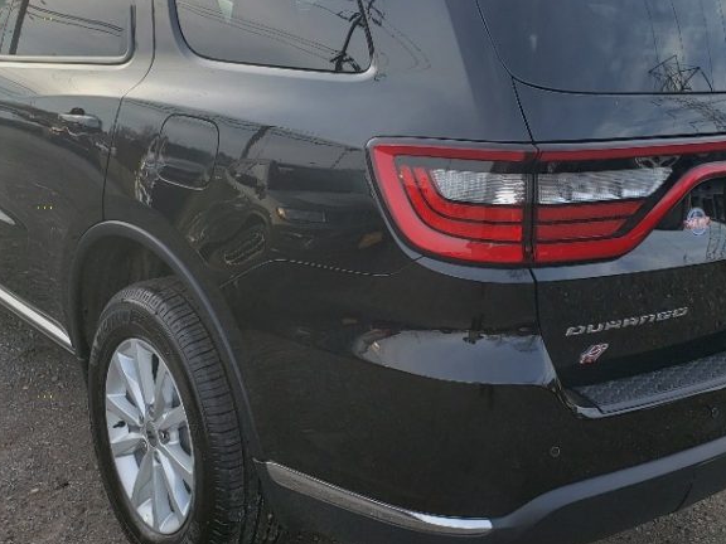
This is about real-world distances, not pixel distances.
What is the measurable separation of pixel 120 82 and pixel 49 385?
1.65 meters

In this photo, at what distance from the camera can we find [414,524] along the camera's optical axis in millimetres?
1796

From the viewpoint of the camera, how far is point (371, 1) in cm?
185

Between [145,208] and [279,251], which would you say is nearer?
[279,251]

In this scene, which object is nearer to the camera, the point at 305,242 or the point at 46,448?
the point at 305,242

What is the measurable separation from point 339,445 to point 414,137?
677 millimetres

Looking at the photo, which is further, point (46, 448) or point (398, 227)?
point (46, 448)

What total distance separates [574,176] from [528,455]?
1.80ft

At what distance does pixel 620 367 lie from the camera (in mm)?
1795

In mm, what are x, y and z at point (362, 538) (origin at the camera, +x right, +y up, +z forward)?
(0, -573, 1900)

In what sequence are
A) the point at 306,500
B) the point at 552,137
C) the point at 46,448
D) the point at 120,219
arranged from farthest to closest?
the point at 46,448
the point at 120,219
the point at 306,500
the point at 552,137

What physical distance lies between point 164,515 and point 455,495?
1.00m

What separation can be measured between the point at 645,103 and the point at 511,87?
31 cm

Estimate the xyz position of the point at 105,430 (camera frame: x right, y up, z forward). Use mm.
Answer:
(-755, -462, 2591)

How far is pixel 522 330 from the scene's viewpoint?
165 centimetres

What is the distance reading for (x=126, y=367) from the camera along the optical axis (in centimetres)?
246

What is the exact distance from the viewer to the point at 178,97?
224cm

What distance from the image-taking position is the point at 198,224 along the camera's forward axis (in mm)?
2081

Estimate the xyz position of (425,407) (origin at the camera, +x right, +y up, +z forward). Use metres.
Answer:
(0.12, -0.26, 1.70)

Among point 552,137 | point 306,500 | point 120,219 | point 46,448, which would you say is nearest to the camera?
point 552,137

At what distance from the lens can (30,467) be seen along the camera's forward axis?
3032 mm

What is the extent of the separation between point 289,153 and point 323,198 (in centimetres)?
15

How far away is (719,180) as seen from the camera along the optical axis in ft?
5.99
